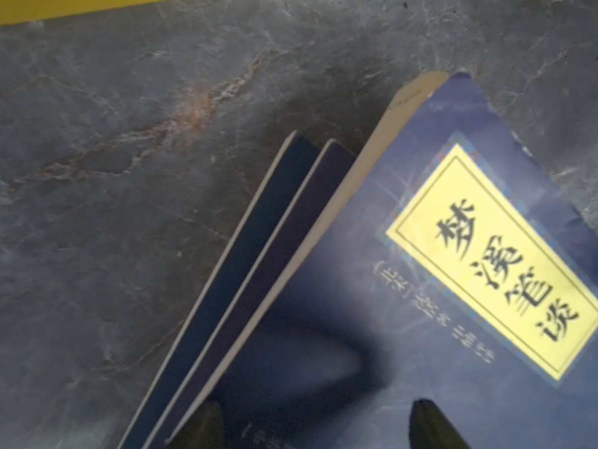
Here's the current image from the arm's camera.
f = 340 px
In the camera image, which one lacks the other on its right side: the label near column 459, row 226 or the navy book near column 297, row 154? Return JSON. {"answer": "the label"}
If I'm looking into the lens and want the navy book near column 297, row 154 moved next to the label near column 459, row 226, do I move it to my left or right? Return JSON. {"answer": "left"}
